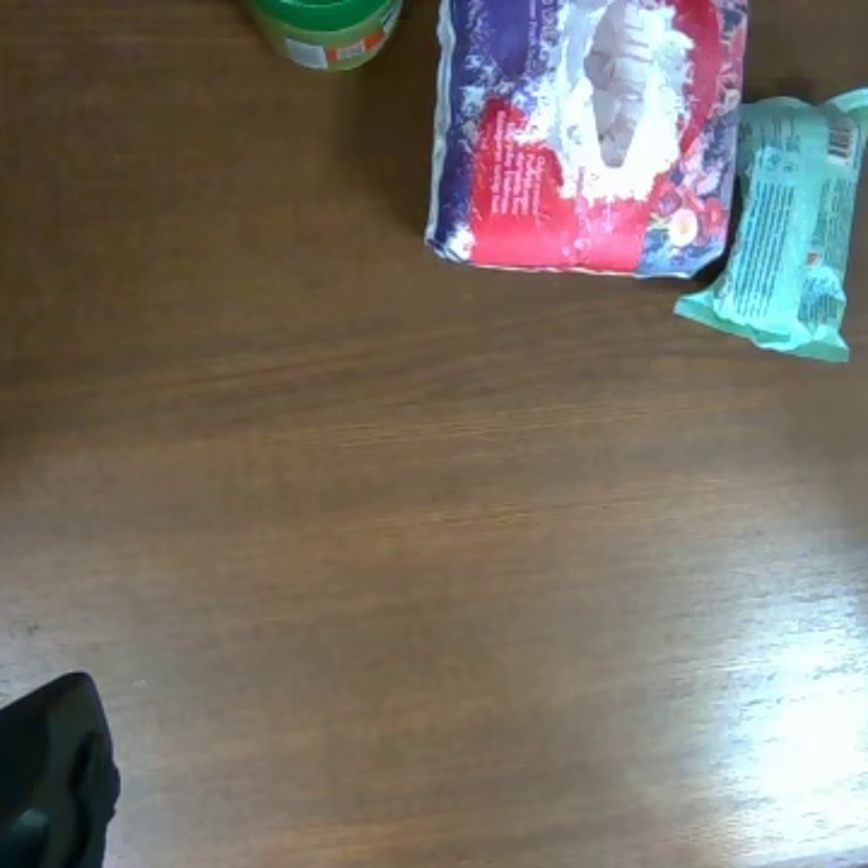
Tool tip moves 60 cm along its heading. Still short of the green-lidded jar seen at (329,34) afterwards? No
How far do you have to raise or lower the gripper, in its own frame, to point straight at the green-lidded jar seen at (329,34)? Up by 7.9 cm
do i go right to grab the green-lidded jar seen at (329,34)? No
